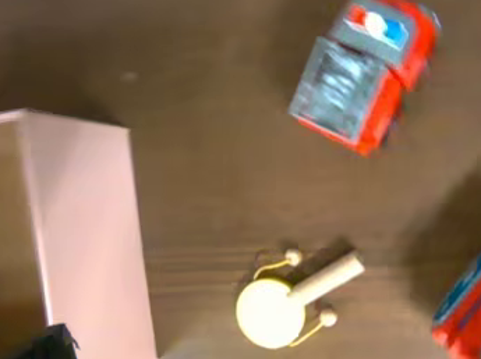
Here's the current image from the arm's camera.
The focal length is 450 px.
left or right the red toy car at [368, 61]: Right.
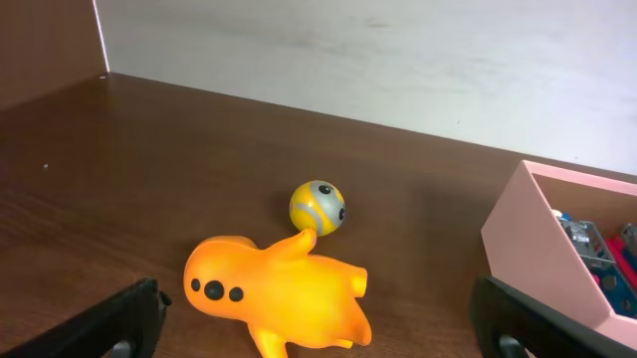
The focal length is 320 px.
left or right the smooth orange animal: Left.
